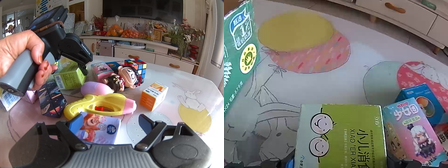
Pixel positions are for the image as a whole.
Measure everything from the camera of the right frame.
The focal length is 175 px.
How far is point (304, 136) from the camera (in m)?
0.11
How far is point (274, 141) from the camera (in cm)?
16.8
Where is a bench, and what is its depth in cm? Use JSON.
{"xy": [374, 38], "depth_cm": 28.8}
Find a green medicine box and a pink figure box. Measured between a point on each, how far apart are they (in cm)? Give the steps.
Green medicine box: at (343, 150), depth ~ 10.9 cm
Pink figure box: at (411, 131), depth ~ 15.6 cm
Gap across the image ~ 6.5 cm
Depth gap = 15.6 - 10.9 = 4.7 cm
Straight-line distance = sqrt(gap across the image**2 + depth gap**2) = sqrt(6.5**2 + 4.7**2) = 8.0 cm
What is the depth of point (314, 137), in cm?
11.3
